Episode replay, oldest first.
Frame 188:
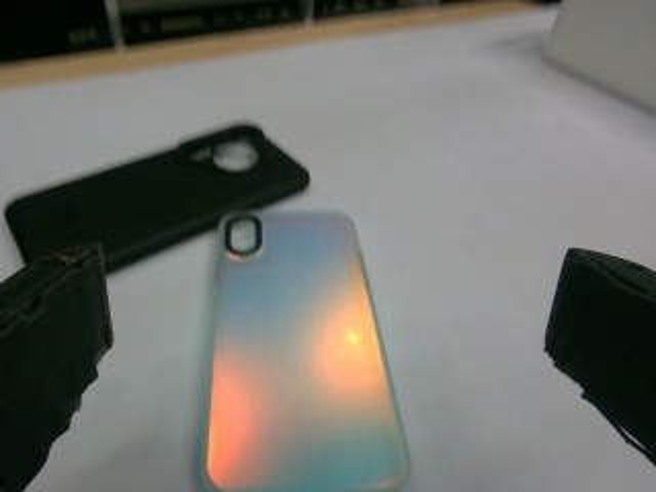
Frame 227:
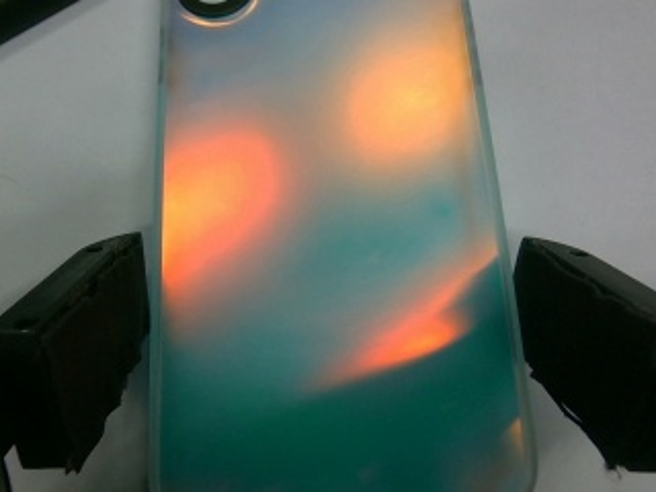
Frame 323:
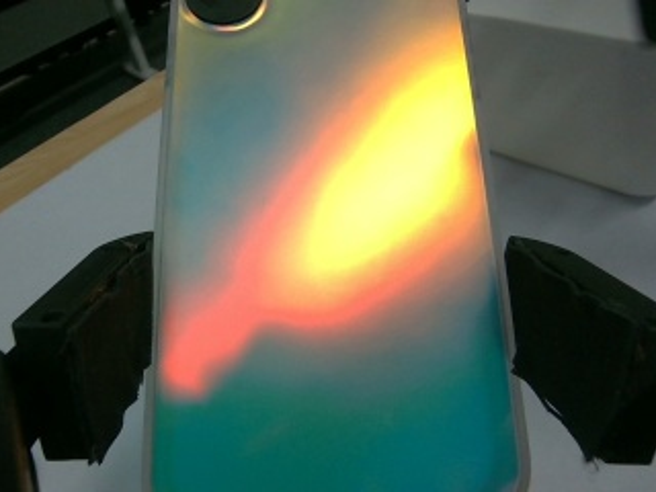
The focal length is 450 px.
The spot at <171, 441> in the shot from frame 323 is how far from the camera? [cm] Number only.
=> 7.3
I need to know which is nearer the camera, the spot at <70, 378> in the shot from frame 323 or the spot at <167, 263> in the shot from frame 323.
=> spot at <70, 378> in the shot from frame 323
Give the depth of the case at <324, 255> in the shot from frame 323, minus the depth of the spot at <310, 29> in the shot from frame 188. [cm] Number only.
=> -43.6
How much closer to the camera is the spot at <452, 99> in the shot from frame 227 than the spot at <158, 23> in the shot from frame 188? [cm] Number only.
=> 175.4
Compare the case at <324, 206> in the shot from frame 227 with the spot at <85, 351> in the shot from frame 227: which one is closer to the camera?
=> spot at <85, 351> in the shot from frame 227
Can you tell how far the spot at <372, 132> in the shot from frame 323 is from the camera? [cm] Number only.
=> 9.0
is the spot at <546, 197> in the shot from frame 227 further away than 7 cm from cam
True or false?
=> true
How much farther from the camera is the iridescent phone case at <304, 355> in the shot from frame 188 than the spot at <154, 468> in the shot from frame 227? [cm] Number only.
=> 11.9
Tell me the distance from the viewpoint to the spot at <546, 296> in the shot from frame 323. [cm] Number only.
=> 8.0
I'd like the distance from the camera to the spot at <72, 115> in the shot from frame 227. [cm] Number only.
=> 10.1
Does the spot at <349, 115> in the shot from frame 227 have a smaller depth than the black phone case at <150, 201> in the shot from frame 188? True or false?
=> true
